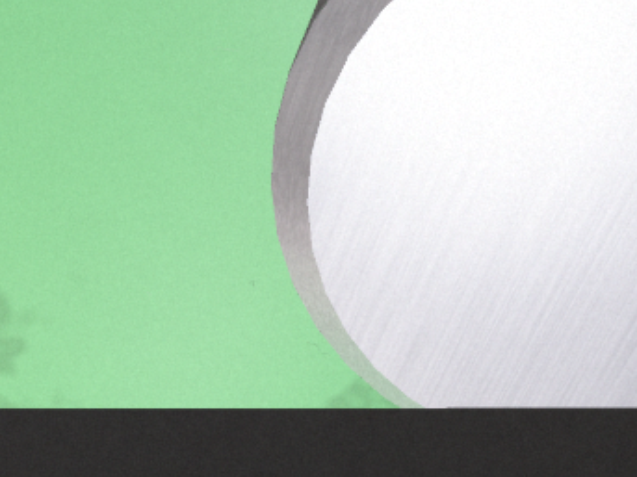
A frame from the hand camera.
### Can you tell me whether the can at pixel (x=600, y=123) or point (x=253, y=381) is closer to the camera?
can at pixel (x=600, y=123)

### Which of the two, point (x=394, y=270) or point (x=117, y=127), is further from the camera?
point (x=117, y=127)

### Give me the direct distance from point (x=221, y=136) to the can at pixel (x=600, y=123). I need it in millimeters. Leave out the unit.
144

